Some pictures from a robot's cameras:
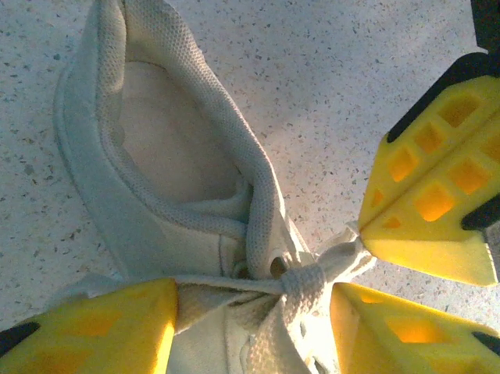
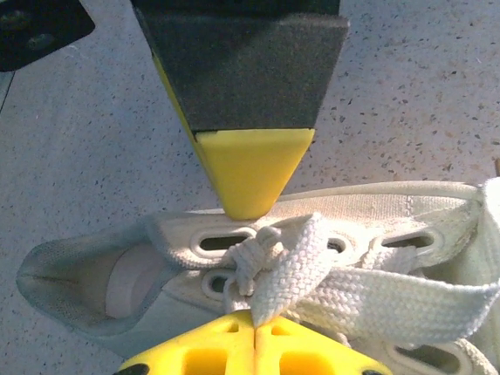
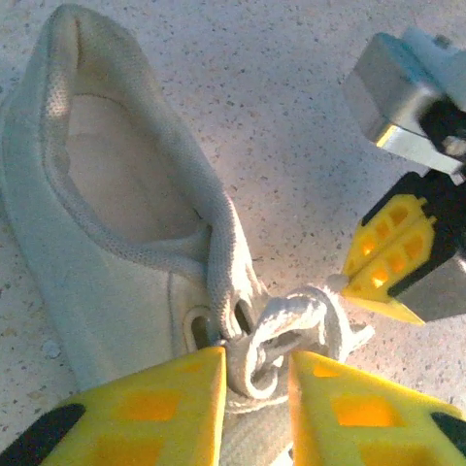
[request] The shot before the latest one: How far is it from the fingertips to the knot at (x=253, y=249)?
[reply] Approximately 1.1 in
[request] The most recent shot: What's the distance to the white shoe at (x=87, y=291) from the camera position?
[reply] Approximately 4.5 in
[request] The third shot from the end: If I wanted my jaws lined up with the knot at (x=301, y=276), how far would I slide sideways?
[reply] 0.6 in right
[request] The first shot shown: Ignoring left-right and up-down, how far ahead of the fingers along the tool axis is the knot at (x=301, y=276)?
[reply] Approximately 0.3 in
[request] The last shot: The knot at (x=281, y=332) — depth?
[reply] Approximately 4.2 in
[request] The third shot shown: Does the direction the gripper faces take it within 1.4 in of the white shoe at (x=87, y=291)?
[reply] No
